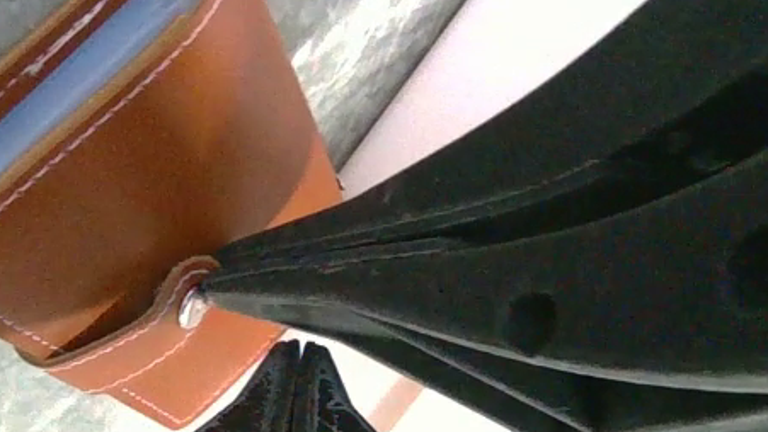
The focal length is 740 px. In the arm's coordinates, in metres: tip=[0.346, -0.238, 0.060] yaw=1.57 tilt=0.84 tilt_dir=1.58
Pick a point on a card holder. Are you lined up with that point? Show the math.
Card holder: pixel (121, 152)
Where the gripper would land if lowered straight down: (150, 235)
Offset right in the picture ≈ -0.013 m
Offset up in the picture ≈ 0.048 m
Picture right, in the arm's axes = (cos(yaw), sin(yaw)) = (cos(1.57), sin(1.57)) = (0.001, 1.000)
Picture up, in the arm's axes = (-sin(yaw), cos(yaw)) = (-1.000, 0.001)
Move = offset right × picture right + offset up × picture up = -0.013 × (0.001, 1.000) + 0.048 × (-1.000, 0.001) = (-0.048, -0.013) m
New position = tip + move = (0.346, -0.238) + (-0.048, -0.013) = (0.298, -0.251) m
Length of the move = √((-0.048)² + (-0.013)²) = 0.050 m
Lined up (within 0.02 m)? 0.050 ≥ 0.02, so no
